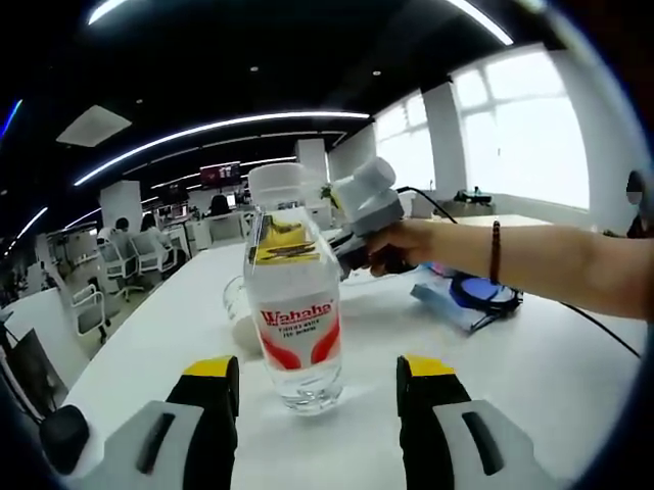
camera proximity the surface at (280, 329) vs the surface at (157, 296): The surface at (280, 329)
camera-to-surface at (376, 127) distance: 437.3 centimetres
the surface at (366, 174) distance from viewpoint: 22.4 centimetres
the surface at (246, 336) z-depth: 21.6 centimetres
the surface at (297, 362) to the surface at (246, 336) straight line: 12.4 centimetres
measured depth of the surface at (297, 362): 11.6 centimetres
